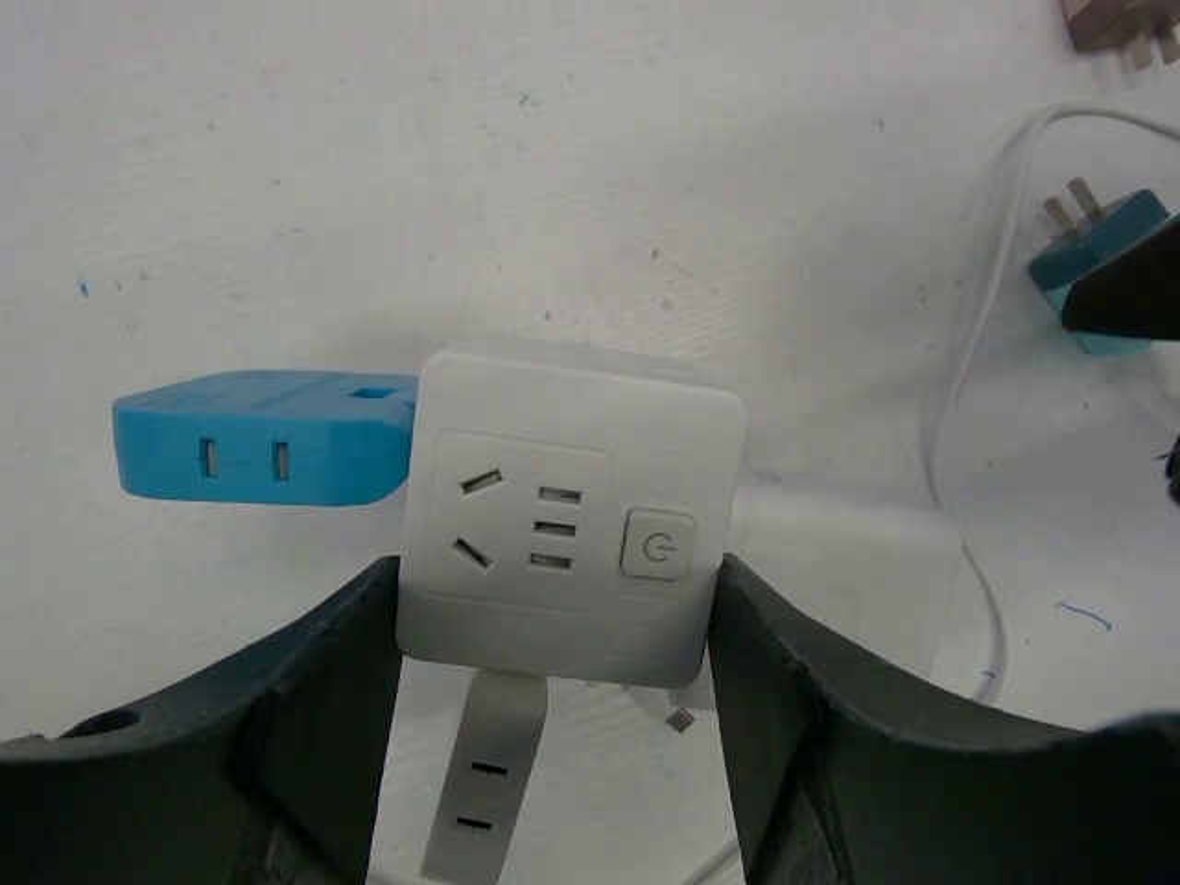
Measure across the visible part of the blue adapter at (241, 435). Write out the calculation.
Physical span ~ 5.1 cm
Edge pixels: (112, 432), (411, 441)
Span in pixels = sqrt((411 - 112)**2 + (441 - 432)**2) = 299 px
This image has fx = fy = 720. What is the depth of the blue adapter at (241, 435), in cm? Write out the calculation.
Distance = focal length * physical span / span in pixels = 720 * 5.1 / 299 = 12.3 cm
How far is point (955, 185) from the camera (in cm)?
26.9
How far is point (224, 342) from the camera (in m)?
0.233
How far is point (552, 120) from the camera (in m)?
0.251
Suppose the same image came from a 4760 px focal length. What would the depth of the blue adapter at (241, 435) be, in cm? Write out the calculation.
Distance = focal length * physical span / span in pixels = 4760 * 5.1 / 299 = 81.2 cm
